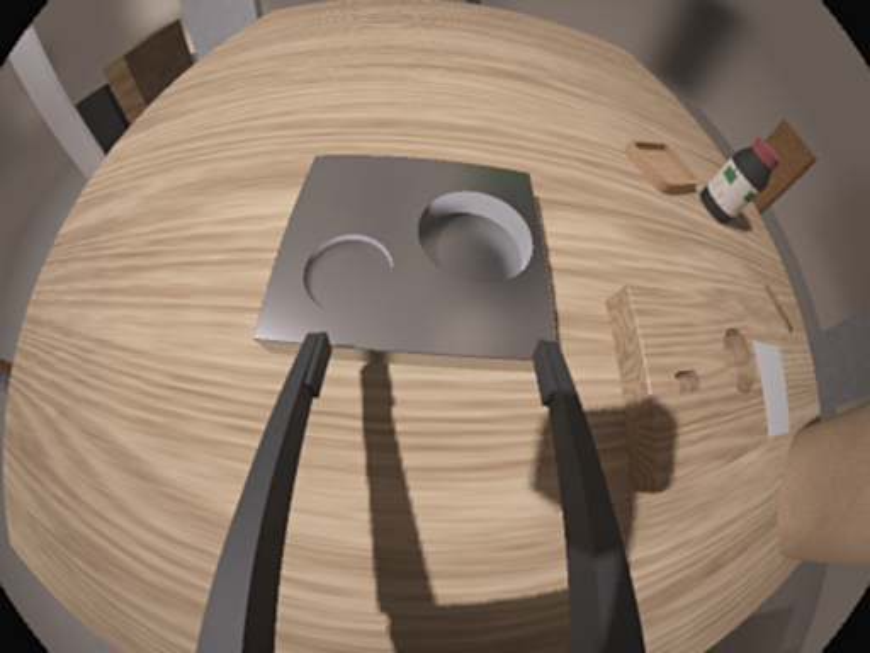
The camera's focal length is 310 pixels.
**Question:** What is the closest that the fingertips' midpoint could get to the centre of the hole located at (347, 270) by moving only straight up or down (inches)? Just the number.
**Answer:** 1.9

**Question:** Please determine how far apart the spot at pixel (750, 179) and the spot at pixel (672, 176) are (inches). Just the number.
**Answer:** 3.1

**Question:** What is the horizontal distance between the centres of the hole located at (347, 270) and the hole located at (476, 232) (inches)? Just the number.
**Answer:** 2.3

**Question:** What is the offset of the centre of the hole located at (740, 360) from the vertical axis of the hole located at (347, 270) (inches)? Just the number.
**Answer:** 8.8

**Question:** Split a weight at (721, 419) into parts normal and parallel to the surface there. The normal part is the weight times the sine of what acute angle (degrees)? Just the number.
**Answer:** 90

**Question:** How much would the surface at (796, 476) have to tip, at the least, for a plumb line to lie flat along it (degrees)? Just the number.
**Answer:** 5

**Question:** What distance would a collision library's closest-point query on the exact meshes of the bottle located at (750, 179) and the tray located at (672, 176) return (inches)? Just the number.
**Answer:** 0.4

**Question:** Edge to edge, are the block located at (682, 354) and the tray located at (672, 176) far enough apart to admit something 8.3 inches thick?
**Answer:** No.

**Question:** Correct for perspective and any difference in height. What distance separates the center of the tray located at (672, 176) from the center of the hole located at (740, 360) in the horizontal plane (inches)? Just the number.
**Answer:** 7.4

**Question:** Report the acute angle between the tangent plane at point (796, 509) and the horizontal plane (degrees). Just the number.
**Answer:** 85

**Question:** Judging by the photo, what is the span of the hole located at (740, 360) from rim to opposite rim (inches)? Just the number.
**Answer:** 1.6

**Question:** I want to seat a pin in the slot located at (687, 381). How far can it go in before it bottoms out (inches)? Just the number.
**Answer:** 0.6

